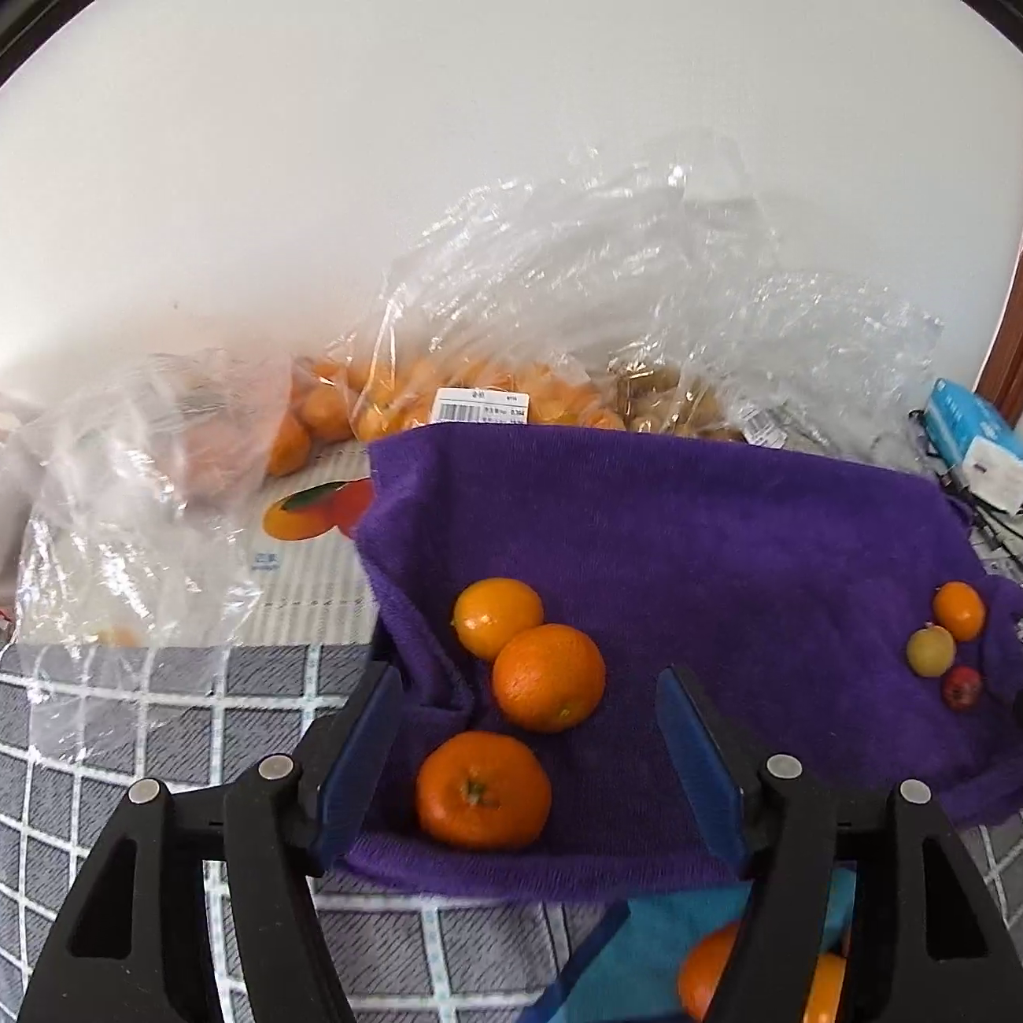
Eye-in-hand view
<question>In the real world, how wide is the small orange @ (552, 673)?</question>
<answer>3.8 cm.</answer>
